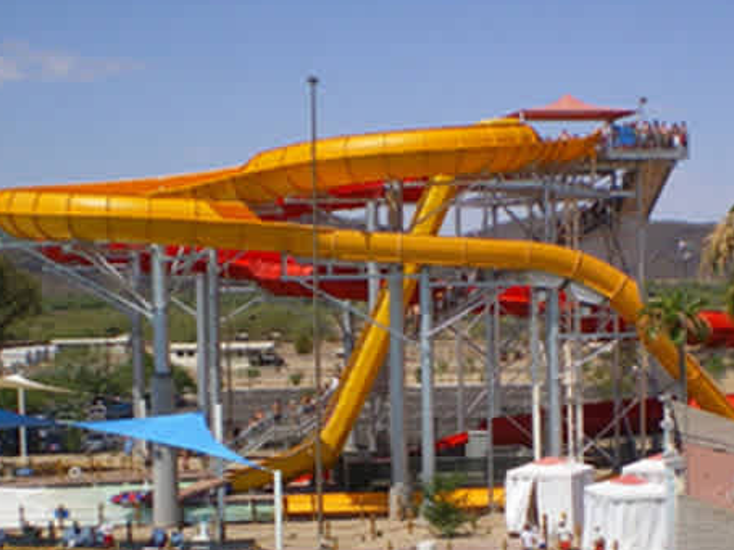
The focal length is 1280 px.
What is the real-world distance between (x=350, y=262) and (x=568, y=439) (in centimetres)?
847

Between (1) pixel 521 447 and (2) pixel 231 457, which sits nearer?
(2) pixel 231 457

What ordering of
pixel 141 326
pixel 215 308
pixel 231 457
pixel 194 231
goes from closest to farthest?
pixel 231 457 < pixel 194 231 < pixel 215 308 < pixel 141 326

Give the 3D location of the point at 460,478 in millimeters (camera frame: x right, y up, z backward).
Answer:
(2307, -5008, -31481)

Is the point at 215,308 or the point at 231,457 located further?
the point at 215,308

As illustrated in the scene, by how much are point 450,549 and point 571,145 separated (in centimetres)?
1311

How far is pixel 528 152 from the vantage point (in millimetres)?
31175

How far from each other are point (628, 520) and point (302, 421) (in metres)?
12.5

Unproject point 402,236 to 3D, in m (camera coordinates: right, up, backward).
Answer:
(0.83, 0.89, -29.57)

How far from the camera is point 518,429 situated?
35.3 meters

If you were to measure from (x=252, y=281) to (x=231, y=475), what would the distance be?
27.3ft

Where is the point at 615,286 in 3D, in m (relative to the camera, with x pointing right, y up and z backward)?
(6.20, -0.28, -31.64)

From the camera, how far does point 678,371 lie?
109ft

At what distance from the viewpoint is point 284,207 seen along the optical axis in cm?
3401

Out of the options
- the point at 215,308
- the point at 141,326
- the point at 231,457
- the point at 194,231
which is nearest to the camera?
the point at 231,457

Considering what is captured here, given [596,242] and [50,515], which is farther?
[596,242]

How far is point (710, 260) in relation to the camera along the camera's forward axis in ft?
55.7

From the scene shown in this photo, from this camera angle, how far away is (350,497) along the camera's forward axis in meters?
30.8

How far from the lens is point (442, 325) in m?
31.8

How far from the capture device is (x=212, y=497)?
30246 mm

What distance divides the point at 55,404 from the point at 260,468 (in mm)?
29297

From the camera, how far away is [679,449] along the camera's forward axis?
63.9 feet

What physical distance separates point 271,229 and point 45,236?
16.4 ft
